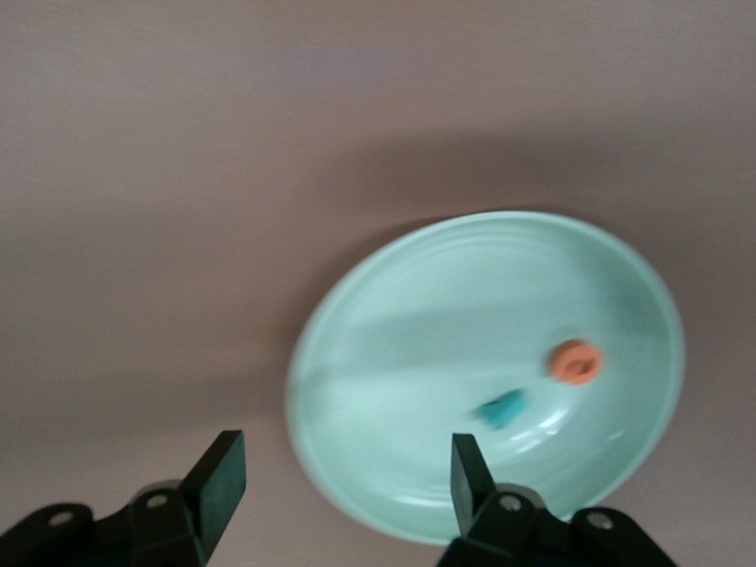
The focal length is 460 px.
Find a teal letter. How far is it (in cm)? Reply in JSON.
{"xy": [507, 409], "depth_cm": 25.4}
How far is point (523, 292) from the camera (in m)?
0.23
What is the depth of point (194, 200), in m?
0.21
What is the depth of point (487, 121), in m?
0.21
